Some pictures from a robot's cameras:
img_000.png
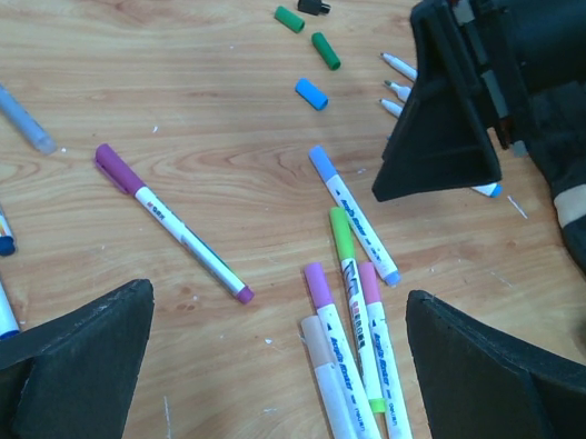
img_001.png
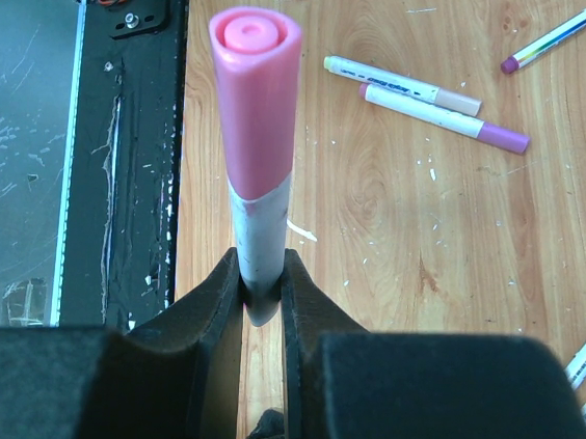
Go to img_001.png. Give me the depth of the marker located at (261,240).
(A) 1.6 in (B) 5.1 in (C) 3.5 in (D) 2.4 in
C
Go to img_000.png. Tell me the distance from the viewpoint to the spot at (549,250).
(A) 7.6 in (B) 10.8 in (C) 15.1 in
C
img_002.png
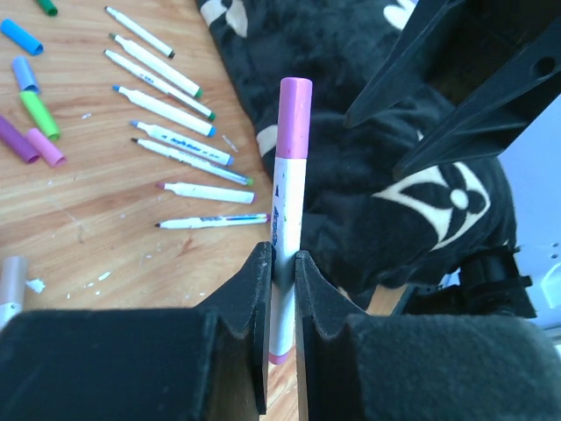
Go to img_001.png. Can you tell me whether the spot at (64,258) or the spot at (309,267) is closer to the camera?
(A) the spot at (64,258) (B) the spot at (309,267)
B
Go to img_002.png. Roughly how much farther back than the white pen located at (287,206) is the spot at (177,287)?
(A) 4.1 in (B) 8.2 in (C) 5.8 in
C
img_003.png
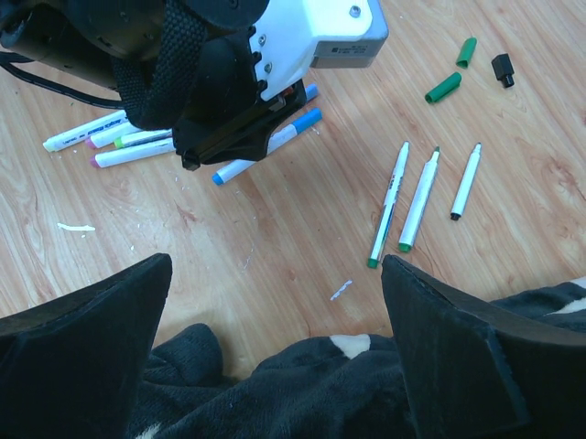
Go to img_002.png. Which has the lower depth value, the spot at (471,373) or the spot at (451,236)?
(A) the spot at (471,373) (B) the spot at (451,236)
A
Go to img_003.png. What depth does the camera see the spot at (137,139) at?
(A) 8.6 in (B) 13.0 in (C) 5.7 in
B
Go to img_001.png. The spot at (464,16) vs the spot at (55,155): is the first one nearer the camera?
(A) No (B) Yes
B
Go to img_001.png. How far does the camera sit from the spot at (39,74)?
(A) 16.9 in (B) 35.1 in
A
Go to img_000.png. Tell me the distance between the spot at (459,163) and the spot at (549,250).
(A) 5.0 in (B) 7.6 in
B
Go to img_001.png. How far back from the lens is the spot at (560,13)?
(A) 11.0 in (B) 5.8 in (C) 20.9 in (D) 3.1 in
A
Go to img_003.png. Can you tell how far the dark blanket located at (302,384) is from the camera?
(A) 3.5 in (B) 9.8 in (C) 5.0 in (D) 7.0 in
B
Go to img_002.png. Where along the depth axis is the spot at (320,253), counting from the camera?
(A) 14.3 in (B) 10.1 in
A
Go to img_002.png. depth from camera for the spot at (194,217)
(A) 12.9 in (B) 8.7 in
A
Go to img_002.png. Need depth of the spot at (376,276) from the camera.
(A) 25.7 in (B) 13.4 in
B
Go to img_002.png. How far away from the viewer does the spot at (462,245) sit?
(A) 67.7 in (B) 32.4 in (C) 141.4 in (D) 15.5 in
D
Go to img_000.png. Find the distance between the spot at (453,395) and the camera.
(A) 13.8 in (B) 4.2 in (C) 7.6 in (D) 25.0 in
B
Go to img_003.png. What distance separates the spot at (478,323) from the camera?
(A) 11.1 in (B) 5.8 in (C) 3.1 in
C
